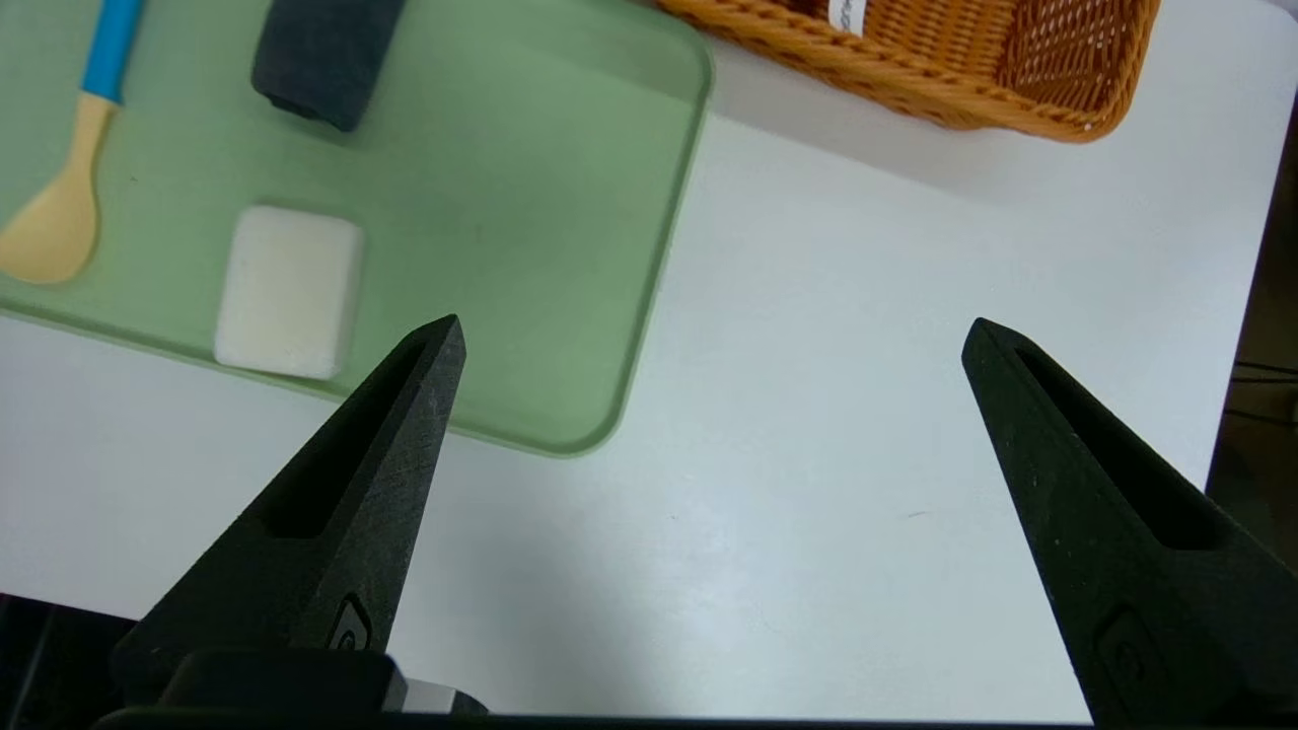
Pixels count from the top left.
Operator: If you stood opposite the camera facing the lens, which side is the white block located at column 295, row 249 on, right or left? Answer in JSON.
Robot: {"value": "right"}
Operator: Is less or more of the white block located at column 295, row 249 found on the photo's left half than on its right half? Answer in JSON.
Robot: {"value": "more"}
